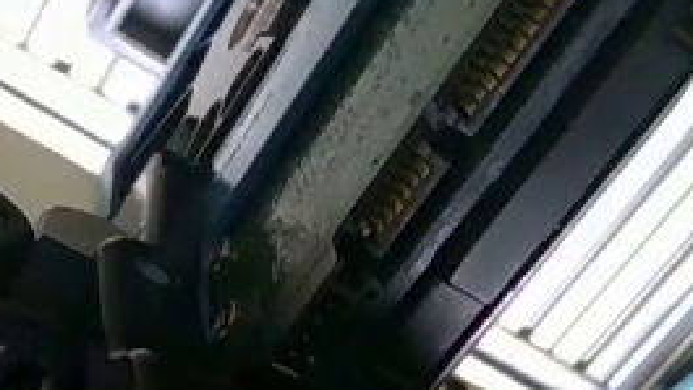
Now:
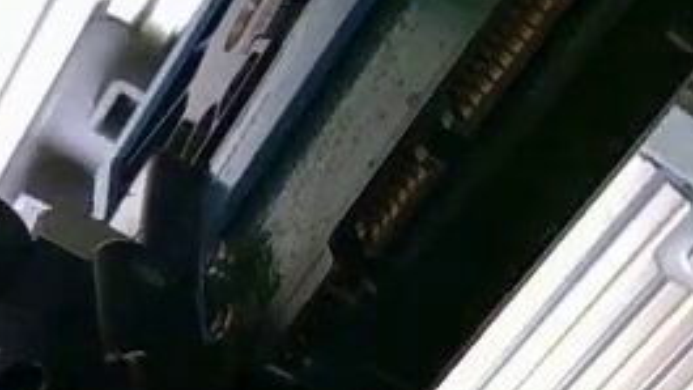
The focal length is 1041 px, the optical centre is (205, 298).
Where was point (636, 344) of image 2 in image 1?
out of view
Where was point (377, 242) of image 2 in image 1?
moved
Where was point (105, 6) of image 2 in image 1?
out of view
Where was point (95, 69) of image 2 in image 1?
out of view
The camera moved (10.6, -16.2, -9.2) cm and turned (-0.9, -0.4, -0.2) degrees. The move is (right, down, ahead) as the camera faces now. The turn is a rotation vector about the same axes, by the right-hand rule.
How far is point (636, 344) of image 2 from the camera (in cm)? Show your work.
Same point in image 1: out of view, so can't triangulate
Depth ≈ 54.4 cm
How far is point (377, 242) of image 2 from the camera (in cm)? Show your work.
Same point in image 1: it moved, so can't triangulate
Depth ≈ 11.1 cm
